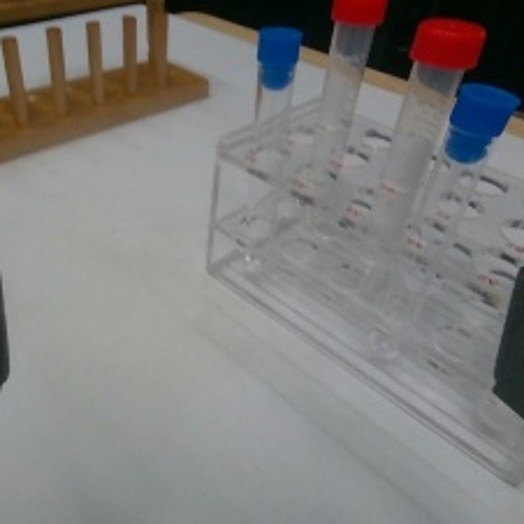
Taking its longest dimension, the blue cap at pixel x=279, y=40 measures about 2 cm.
In this image, the depth of the blue cap at pixel x=279, y=40 is roughly 18 cm.
